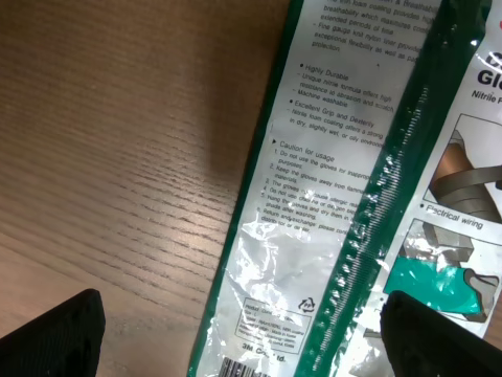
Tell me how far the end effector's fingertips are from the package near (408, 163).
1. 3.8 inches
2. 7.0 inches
1. 3.8 inches
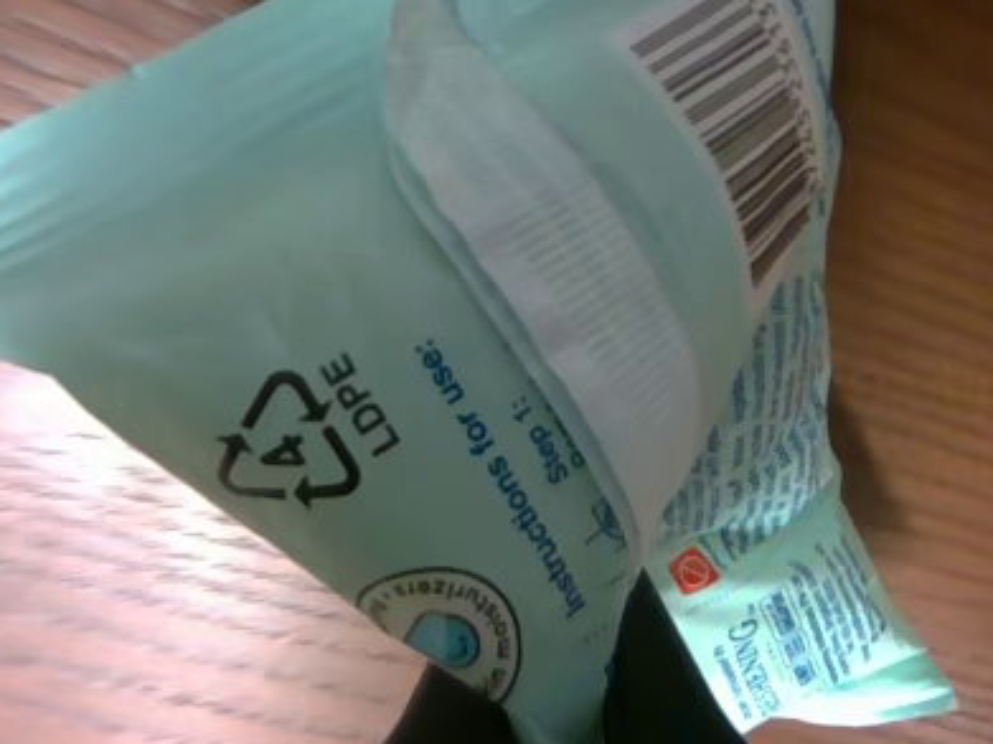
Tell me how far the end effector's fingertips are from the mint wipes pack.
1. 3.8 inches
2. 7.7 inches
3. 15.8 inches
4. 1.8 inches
4. 1.8 inches
